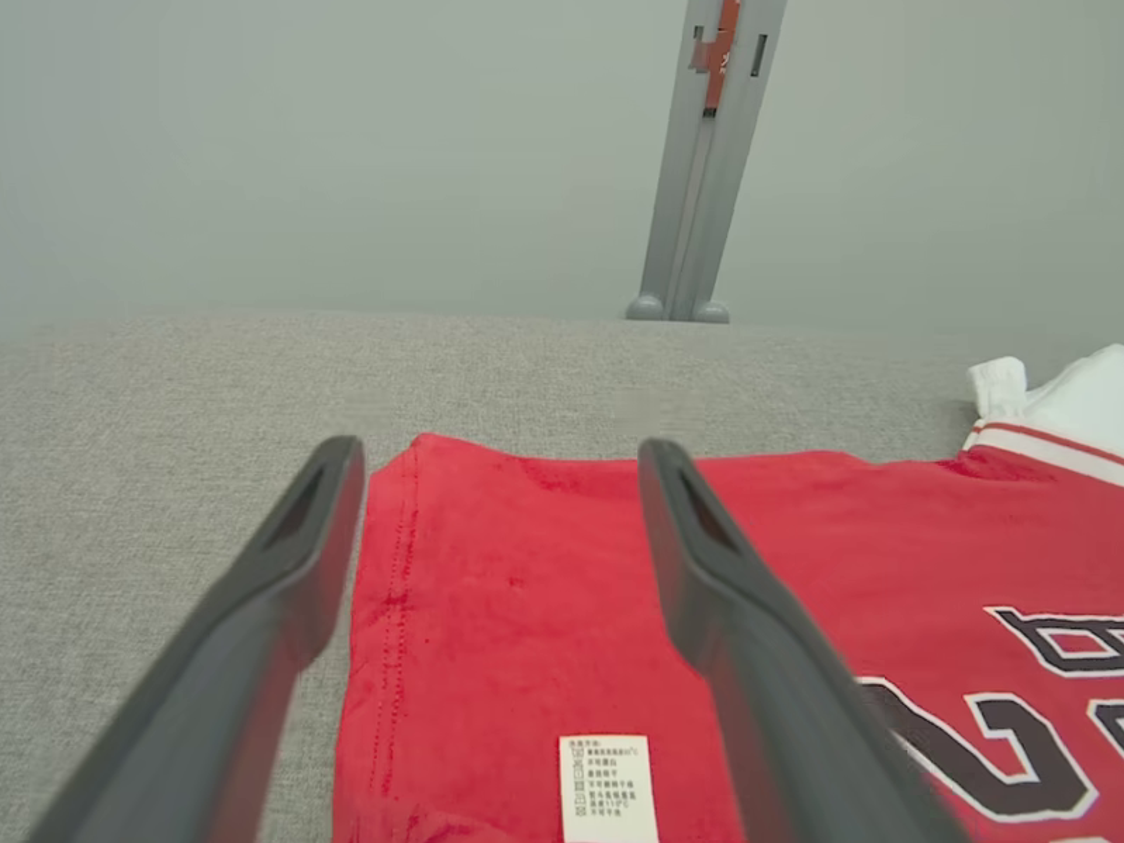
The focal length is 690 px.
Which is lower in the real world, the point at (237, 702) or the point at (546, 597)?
the point at (546, 597)
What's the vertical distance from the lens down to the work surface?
19.7 cm
